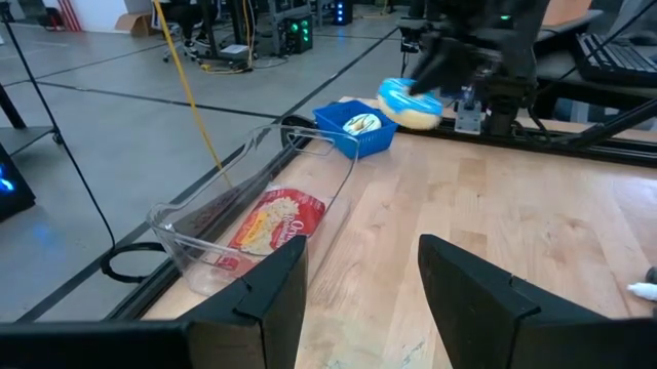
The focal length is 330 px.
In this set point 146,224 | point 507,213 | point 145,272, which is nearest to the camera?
point 507,213

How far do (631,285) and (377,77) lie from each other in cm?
354.5

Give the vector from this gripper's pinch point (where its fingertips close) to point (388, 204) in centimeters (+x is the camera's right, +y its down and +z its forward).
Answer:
(7.8, 0.6, 40.1)

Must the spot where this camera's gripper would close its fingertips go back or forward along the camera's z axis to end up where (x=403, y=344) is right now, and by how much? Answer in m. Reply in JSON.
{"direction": "forward", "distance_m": 0.213}

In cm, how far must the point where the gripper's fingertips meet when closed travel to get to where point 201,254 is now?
33.2

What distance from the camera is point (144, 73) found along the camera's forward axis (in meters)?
4.03

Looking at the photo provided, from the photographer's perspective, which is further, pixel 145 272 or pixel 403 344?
pixel 145 272

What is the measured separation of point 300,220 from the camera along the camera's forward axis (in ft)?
1.47

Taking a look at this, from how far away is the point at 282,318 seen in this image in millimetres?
73

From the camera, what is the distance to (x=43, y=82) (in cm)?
386.8

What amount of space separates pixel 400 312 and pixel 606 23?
1.36 metres

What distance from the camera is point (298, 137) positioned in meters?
0.68

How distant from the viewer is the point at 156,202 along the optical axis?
1.90 m

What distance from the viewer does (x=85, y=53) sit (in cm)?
484.4

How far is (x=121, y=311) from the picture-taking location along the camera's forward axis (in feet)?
1.11

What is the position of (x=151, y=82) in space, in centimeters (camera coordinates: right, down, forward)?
(-204.6, -120.0, 375.5)

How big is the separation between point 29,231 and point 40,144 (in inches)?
47.71

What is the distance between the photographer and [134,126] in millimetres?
2771

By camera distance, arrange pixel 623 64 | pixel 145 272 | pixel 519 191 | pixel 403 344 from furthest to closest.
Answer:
pixel 145 272
pixel 623 64
pixel 519 191
pixel 403 344

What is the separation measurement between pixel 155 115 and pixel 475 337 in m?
3.39

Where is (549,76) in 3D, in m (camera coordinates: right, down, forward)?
(0.536, -0.274, 0.807)

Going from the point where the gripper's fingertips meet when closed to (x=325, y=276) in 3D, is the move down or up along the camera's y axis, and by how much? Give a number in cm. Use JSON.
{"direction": "down", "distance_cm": 8.6}

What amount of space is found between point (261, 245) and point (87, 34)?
283.06 inches

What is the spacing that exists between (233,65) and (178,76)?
26.48 inches

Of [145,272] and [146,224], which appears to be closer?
[145,272]

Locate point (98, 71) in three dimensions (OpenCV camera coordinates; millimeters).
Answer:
(-2932, -1469, 4137)

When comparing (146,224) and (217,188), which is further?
(146,224)
